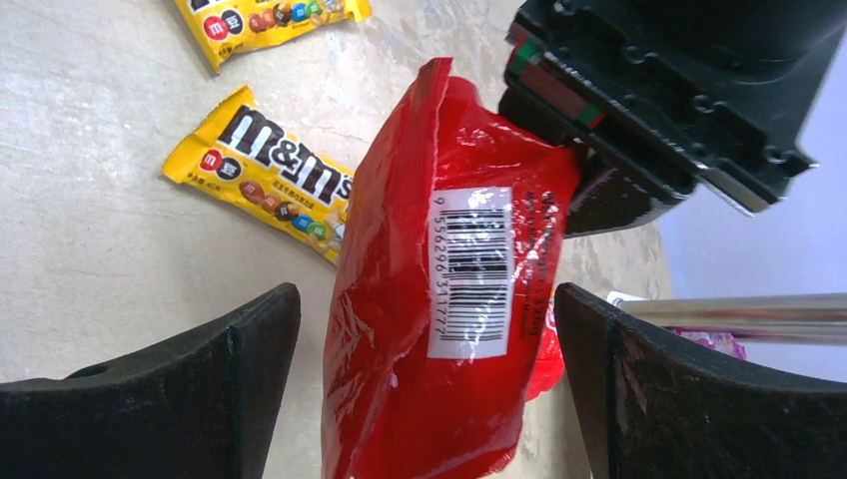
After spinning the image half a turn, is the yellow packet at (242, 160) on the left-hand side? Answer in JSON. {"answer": "no"}
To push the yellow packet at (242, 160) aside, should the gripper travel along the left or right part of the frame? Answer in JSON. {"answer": "left"}
